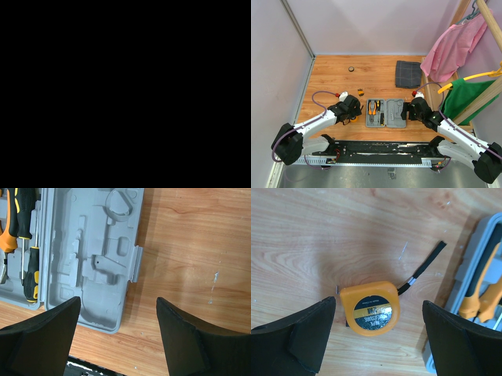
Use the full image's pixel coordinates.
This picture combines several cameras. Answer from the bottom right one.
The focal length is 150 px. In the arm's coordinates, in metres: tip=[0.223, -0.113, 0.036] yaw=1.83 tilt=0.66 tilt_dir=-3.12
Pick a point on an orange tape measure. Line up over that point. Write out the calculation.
Orange tape measure: pixel (370, 312)
Going straight down, the gripper lands at: (376, 299)
Gap right in the image ≈ -0.006 m
Gap up in the image ≈ -0.015 m
Image right, in the arm's axes = (cos(yaw), sin(yaw)) = (cos(1.83), sin(1.83)) = (-0.256, 0.967)
Image up, in the arm's axes = (-sin(yaw), cos(yaw)) = (-0.967, -0.256)
Move = gap right × image right + gap up × image up = -0.006 × (-0.256, 0.967) + (-0.015) × (-0.967, -0.256) = (0.016, -0.002) m
Target = tip + move = (0.223, -0.113) + (0.016, -0.002) = (0.239, -0.115) m
Length of the move = √(0.016² + (-0.002)²) = 0.016 m
Lined up before the move (within 0.02 m)? 0.016 < 0.02, so yes
